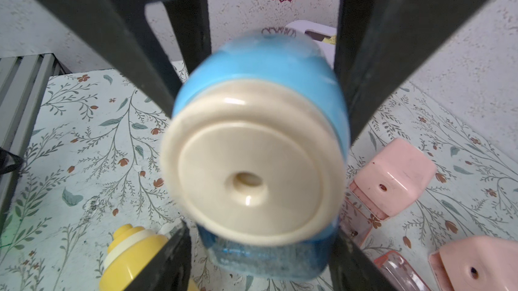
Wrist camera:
the pink sharpener at (x=391, y=180) lateral side vs the fingertips ... right
the pink sharpener at (x=391, y=180) forward distance from tips along the approach axis (centimetres) ... 10.4
